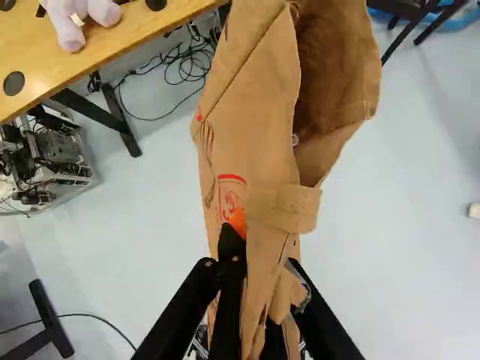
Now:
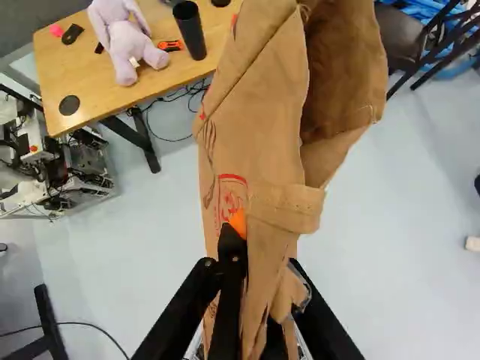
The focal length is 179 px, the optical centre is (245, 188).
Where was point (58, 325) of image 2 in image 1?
[58, 317]
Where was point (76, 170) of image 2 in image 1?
[43, 160]
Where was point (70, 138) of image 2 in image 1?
[36, 125]
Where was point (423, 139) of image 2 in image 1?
[427, 100]
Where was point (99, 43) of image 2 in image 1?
[40, 5]
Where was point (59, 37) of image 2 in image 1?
out of view
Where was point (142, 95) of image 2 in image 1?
[94, 61]
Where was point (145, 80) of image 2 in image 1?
[95, 42]
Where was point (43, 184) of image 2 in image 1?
[11, 177]
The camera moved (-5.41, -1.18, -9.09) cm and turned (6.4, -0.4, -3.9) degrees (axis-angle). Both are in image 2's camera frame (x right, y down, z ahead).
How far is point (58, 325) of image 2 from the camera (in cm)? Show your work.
Same point in image 1: (58, 317)
Lens distortion: too large to triangulate
Estimated depth ≈ 121.1 cm
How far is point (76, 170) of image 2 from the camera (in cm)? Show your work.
Same point in image 1: (43, 160)
Lens distortion: too large to triangulate
Estimated depth ≈ 100.5 cm
